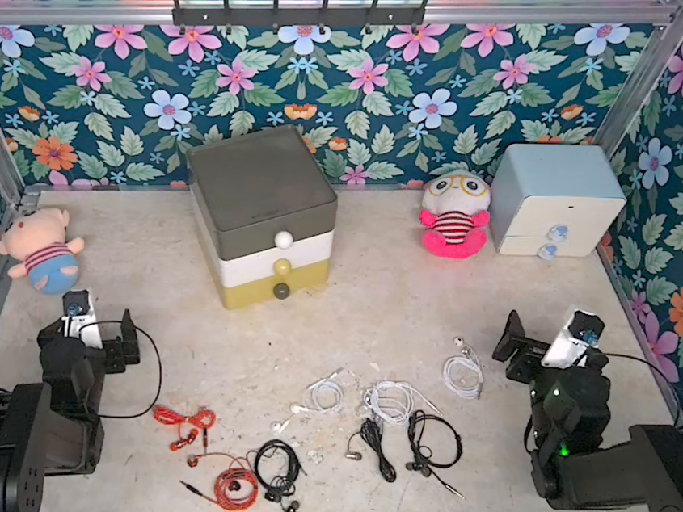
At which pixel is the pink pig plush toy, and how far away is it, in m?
(35, 237), 1.059 m
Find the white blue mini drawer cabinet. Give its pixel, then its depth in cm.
(533, 202), 100.5 cm
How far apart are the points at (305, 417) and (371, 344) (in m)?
0.173
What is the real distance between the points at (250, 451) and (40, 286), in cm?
45.4
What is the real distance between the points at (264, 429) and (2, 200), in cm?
74.9
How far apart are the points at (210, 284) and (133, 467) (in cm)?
33.7
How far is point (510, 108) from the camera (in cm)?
112.4
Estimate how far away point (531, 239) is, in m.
1.085
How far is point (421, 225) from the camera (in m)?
1.156
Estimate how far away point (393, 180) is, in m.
1.261
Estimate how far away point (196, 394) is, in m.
0.951
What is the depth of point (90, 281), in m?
1.093
